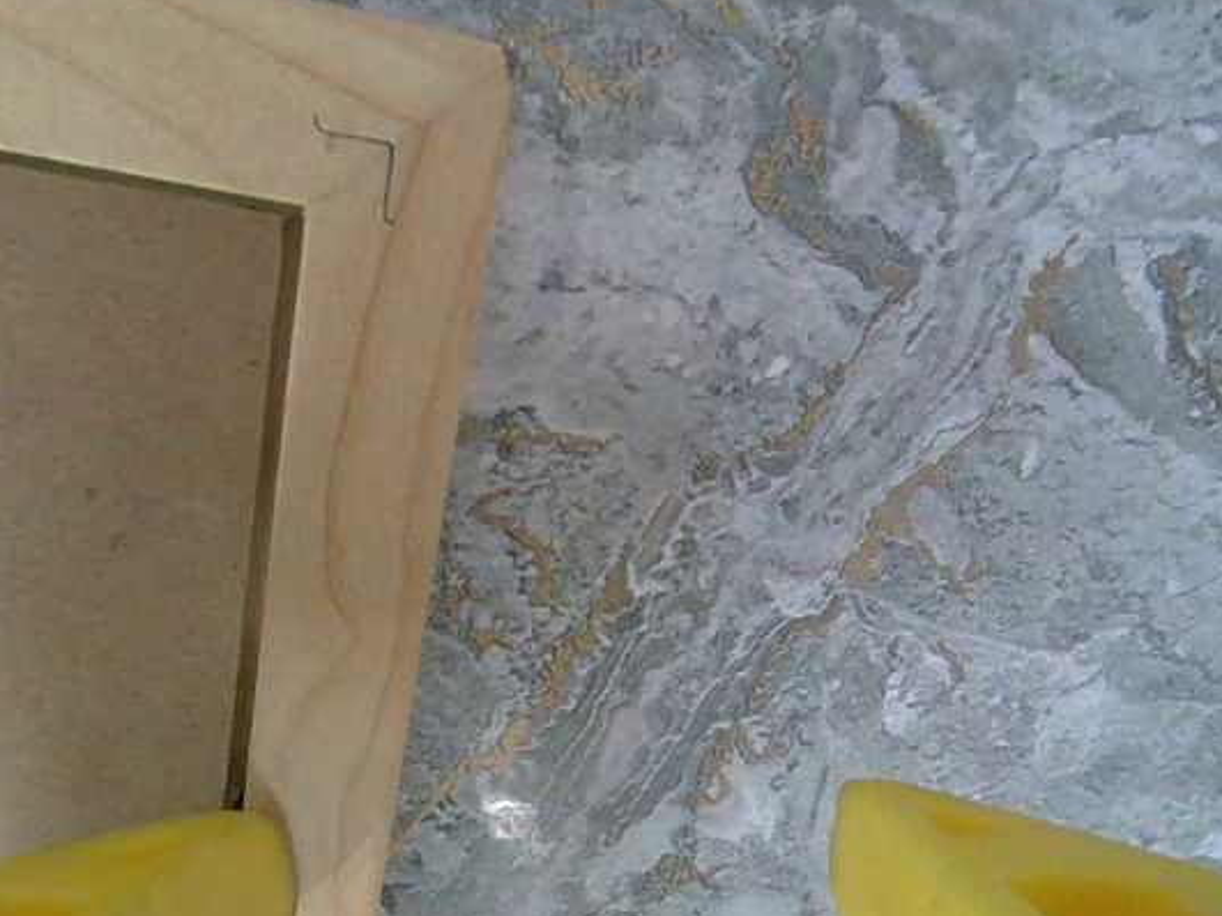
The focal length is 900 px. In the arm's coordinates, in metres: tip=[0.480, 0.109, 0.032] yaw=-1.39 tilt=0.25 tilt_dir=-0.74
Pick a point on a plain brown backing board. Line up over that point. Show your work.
Plain brown backing board: at (33, 350)
Where the gripper would land: (513, 737)
Gap right in the image ≈ -0.041 m
Gap up in the image ≈ 0.051 m
Image right, in the arm's axes = (cos(yaw), sin(yaw)) = (cos(-1.39), sin(-1.39)) = (0.180, -0.984)
Image up, in the arm's axes = (-sin(yaw), cos(yaw)) = (0.984, 0.180)
Move = gap right × image right + gap up × image up = -0.041 × (0.180, -0.984) + 0.051 × (0.984, 0.180) = (0.043, 0.050) m
Goal = tip + move = (0.480, 0.109) + (0.043, 0.050) = (0.523, 0.159) m
Length of the move = √(0.043² + 0.050²) = 0.066 m
Lined up before the move (within 0.02 m)? 0.066 ≥ 0.02, so no
